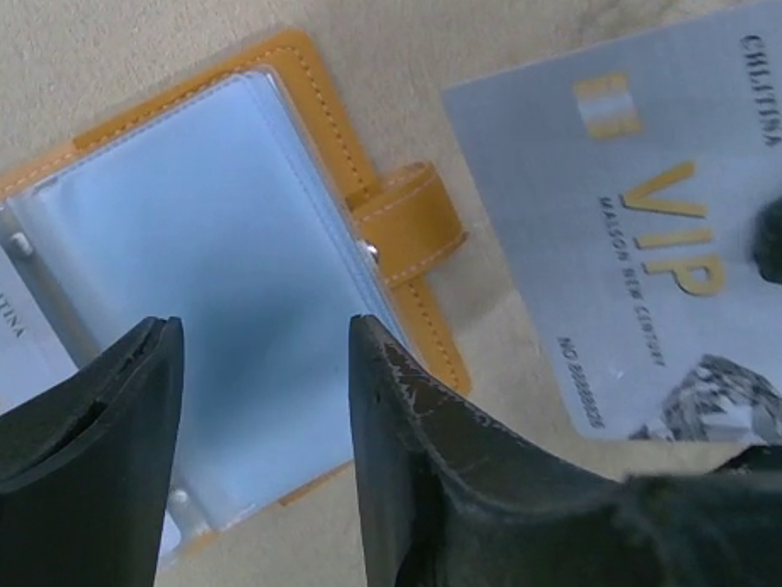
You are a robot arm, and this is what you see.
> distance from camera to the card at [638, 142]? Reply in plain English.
I'd say 11.6 cm.
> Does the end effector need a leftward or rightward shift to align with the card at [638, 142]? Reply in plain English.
I'd say right.
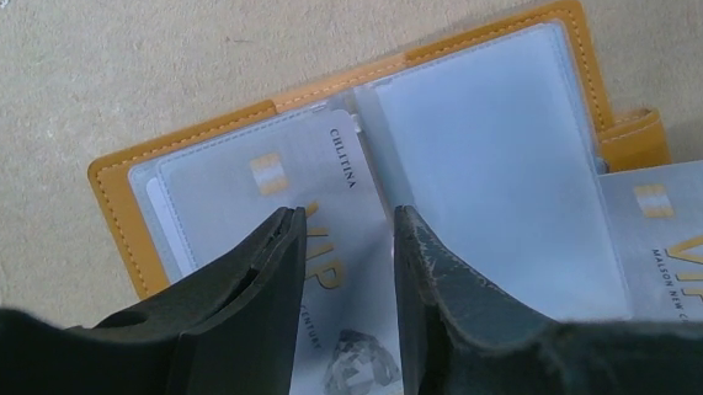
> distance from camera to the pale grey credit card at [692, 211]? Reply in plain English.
I'd say 14.4 cm.
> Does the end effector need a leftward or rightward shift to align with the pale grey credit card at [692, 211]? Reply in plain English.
I'd say right.
